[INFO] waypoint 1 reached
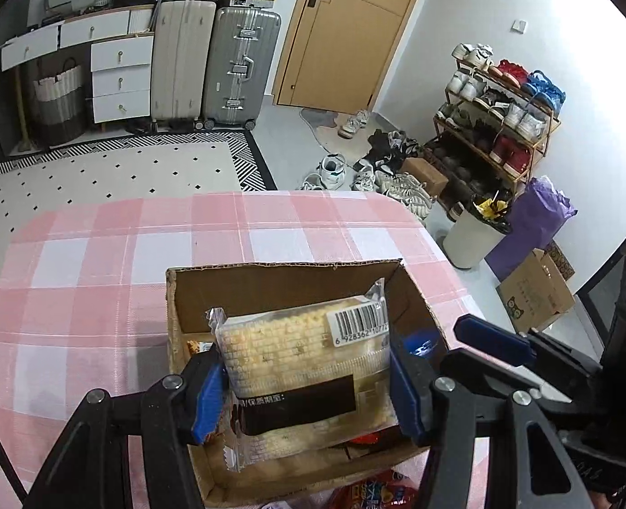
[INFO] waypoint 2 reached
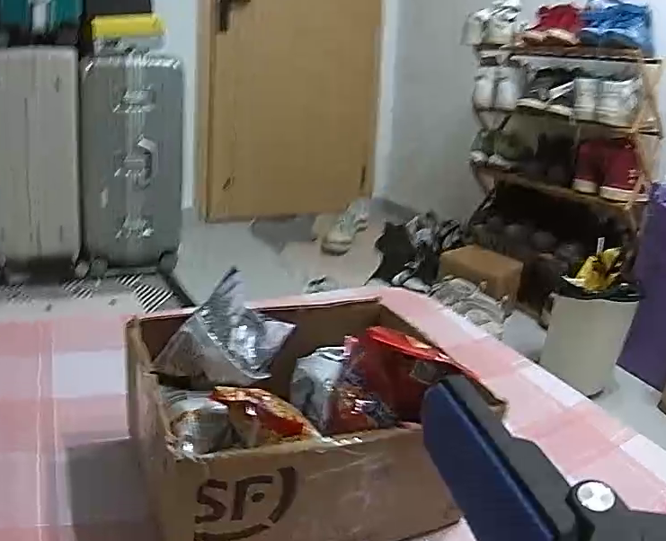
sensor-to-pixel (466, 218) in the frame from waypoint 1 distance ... 1.5m
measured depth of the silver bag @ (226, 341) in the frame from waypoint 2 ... 0.4m
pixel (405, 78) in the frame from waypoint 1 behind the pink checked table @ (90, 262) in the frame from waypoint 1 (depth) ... 2.2m
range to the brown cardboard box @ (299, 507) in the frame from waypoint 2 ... 0.3m
